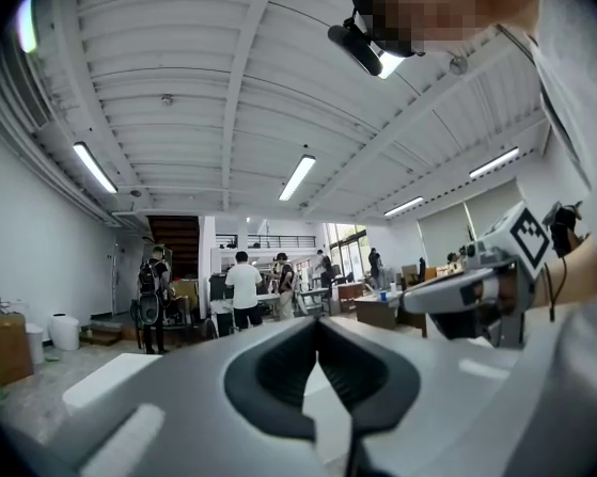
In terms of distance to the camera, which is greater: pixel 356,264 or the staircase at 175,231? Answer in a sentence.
The more distant is pixel 356,264.
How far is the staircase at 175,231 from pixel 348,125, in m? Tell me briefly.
Around 4.31 metres, point to point.
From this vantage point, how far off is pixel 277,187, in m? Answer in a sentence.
It's roughly 3.11 metres from the lens.
